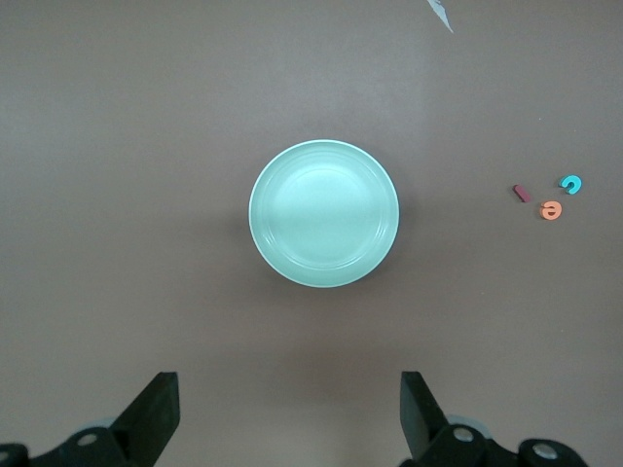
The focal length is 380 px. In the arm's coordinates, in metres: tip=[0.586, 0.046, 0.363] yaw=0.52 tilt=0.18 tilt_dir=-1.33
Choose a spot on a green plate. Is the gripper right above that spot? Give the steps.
Green plate: at (323, 213)
Spot straight below the gripper: (319, 213)
Gap right in the picture: about 0.005 m
Gap up in the picture: about 0.001 m
Picture right, in the arm's axes = (cos(yaw), sin(yaw)) = (cos(0.52), sin(0.52)) = (0.868, 0.497)
Picture up, in the arm's axes = (-sin(yaw), cos(yaw)) = (-0.497, 0.868)
Move = gap right * picture right + gap up * picture up = 0.005 * (0.868, 0.497) + 0.001 * (-0.497, 0.868) = (0.004, 0.003) m
New position = tip + move = (0.586, 0.046) + (0.004, 0.003) = (0.590, 0.049) m
Distance to move = sqrt(0.004^2 + 0.003^2) = 0.005 m
Lined up (within 0.02 m)? 0.005 < 0.02, so yes
